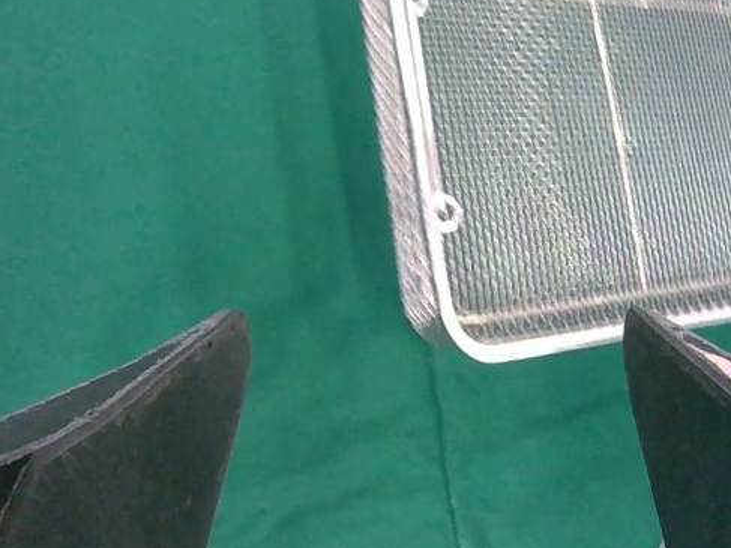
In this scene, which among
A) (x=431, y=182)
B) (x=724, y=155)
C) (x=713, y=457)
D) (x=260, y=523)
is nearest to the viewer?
(x=713, y=457)

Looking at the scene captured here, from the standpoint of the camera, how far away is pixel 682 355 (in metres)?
0.109

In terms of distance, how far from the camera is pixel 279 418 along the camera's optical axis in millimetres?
336

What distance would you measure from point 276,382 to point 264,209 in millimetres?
89

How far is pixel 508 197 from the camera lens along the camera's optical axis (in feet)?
1.279

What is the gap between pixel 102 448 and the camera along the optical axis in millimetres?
90

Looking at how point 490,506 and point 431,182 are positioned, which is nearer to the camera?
point 431,182

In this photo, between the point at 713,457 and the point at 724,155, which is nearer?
the point at 713,457

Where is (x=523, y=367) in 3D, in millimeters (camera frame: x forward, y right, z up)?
(378, 94, -55)

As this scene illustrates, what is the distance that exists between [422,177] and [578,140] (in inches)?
6.48

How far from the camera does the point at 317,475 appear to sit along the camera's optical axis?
0.338 meters

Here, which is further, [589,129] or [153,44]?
[589,129]

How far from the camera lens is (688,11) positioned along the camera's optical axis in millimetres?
458

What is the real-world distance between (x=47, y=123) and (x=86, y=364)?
11.5 cm

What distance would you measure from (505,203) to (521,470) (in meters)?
0.157

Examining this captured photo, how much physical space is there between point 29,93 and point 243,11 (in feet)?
0.377

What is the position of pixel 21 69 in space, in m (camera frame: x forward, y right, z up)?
(0.324, -0.162, 0.098)

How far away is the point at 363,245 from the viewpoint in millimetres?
360

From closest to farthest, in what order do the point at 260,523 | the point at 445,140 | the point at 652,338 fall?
1. the point at 652,338
2. the point at 260,523
3. the point at 445,140

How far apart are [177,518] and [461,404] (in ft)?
0.874

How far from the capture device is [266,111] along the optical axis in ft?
1.165

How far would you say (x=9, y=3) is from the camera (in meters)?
0.327

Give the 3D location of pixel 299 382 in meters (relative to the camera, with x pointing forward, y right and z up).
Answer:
(0.341, -0.032, -0.055)
